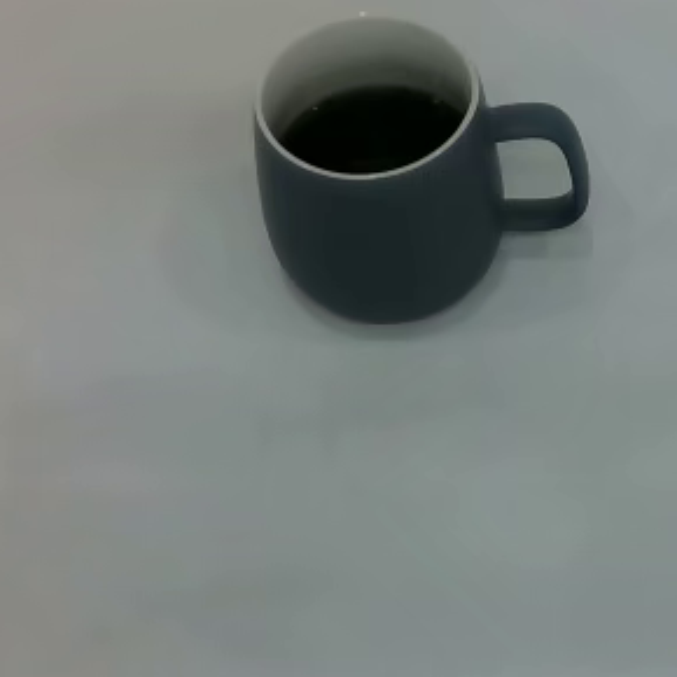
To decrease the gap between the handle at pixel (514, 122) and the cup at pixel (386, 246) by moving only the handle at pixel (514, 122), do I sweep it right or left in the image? left
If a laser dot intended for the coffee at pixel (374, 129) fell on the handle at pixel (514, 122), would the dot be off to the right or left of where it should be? right
